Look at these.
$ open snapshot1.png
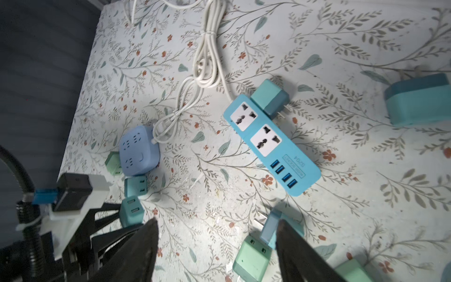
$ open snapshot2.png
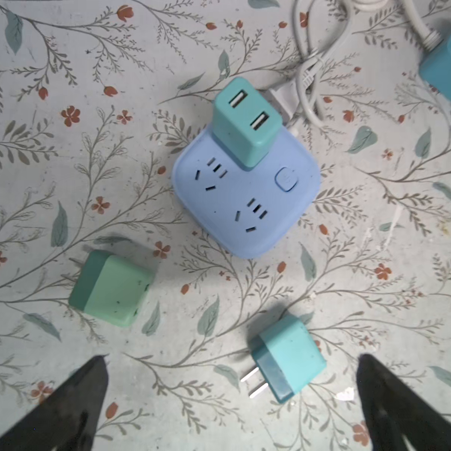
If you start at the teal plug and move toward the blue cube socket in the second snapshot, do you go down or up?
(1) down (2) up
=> 1
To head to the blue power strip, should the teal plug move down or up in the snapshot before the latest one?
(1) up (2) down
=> 1
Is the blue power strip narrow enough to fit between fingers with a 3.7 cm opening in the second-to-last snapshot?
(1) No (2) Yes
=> 1
